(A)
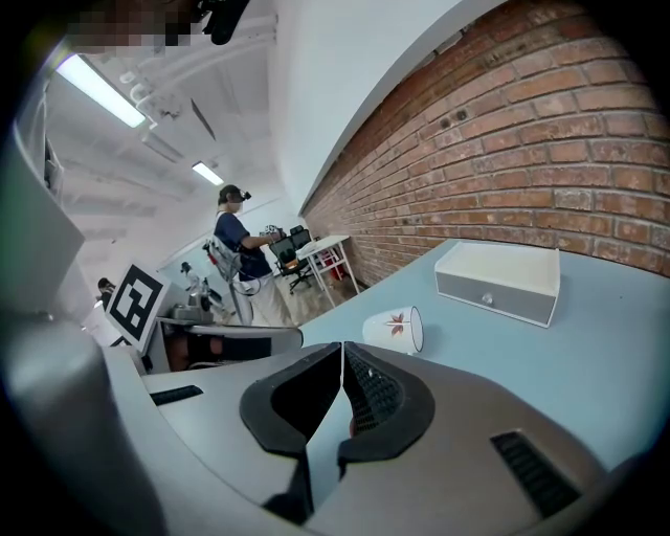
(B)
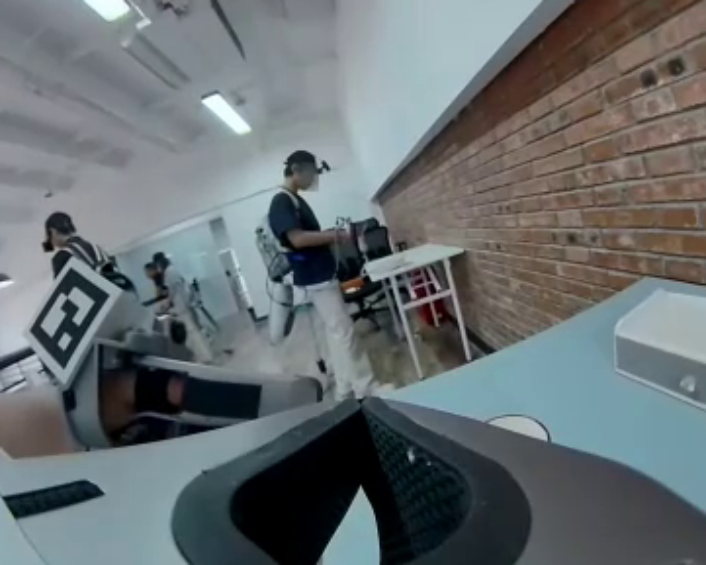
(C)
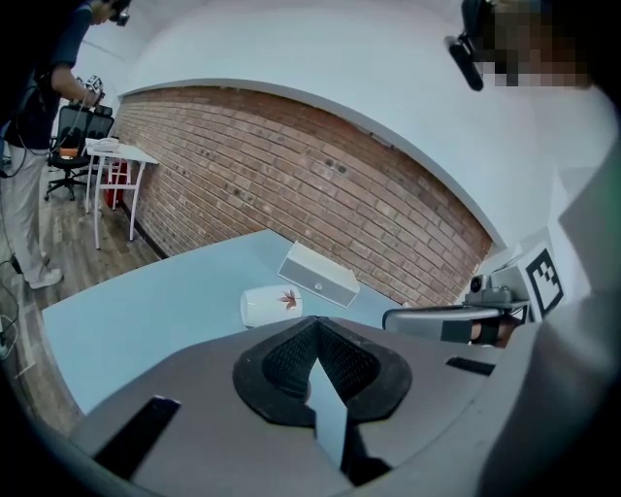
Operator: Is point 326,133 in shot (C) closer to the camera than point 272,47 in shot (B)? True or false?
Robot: True.
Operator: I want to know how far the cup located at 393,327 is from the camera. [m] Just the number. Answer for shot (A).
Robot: 0.23
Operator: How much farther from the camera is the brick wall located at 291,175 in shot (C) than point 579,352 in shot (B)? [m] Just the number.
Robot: 0.24
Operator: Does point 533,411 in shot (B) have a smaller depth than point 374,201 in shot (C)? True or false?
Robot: True.
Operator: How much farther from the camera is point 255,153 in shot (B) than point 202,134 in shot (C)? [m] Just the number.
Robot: 3.62
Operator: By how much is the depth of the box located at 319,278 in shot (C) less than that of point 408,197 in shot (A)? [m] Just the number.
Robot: 0.30
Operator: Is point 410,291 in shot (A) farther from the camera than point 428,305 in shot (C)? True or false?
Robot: False.
